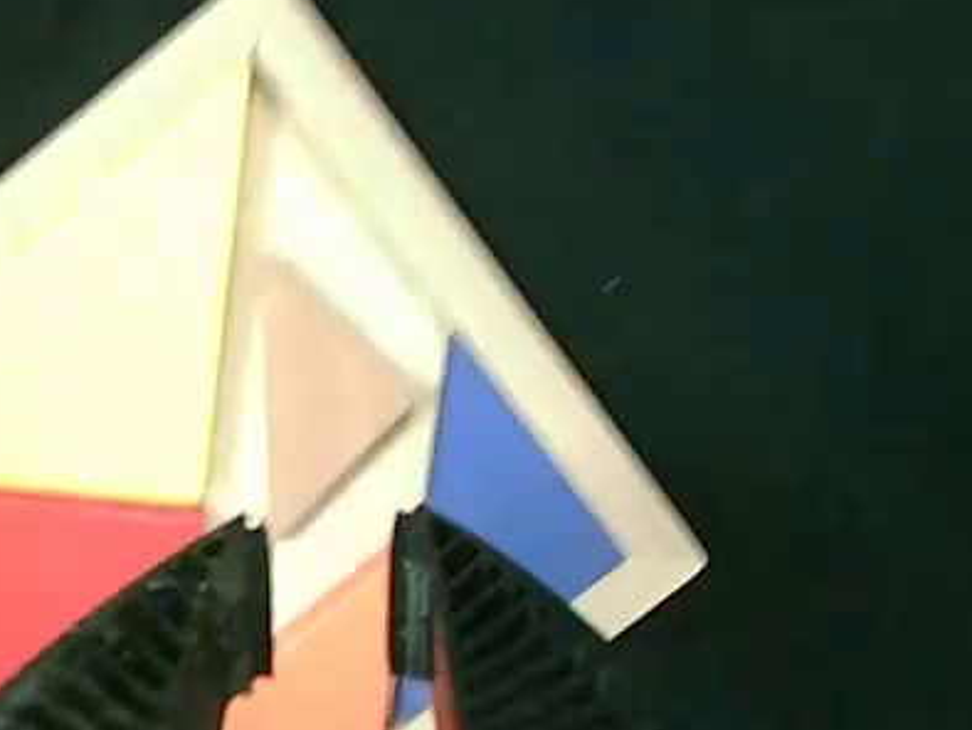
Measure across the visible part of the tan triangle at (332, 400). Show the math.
Actual size ≈ 2.6 cm
Edges: (264, 402), (415, 398)
Apparent size = √((415 − 264)² + (402 − 398)²) = 151 px
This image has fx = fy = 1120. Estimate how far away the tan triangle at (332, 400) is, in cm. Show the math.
Depth = focal length × actual size ÷ apparent size = 1120 × 2.6 ÷ 151 = 19.3 cm
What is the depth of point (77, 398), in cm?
18.7
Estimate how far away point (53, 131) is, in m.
0.179
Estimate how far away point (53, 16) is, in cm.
17.5
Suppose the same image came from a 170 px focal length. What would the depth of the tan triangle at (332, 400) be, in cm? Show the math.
Depth = focal length × actual size ÷ apparent size = 170 × 2.6 ÷ 151 = 2.9 cm
